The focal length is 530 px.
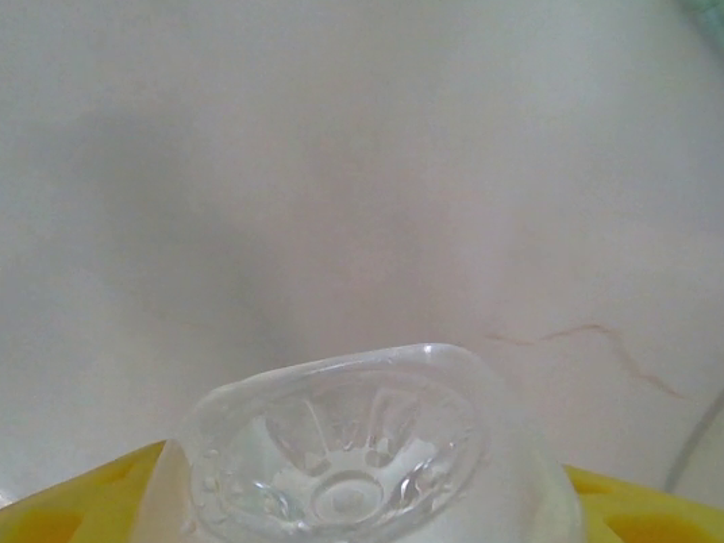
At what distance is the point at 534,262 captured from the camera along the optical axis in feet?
0.613

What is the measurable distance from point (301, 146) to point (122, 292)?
0.061 metres

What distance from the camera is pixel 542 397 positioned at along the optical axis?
0.201 m

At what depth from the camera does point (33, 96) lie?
11.8 centimetres

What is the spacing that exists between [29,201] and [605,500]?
130mm

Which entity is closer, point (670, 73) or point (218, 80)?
point (218, 80)

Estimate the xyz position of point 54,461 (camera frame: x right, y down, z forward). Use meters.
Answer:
(-0.080, 0.049, 0.134)

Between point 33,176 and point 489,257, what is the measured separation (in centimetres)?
13.3

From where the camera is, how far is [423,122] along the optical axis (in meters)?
0.159

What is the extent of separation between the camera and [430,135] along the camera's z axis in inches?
6.33

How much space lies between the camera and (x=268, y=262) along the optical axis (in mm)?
148

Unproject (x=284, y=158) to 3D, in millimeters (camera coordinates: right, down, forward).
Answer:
(-21, -30, 144)

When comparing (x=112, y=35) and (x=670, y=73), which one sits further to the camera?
(x=670, y=73)

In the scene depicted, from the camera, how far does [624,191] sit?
19.8 centimetres

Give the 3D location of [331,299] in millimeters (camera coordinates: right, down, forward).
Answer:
(-9, 8, 158)

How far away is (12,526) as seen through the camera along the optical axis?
6.6cm

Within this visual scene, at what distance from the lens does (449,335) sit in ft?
0.583

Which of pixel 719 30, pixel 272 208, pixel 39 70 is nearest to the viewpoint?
pixel 39 70

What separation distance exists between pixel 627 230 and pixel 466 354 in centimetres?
8.1

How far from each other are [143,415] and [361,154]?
0.308ft

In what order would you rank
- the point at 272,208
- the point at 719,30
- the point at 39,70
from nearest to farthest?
the point at 39,70
the point at 272,208
the point at 719,30
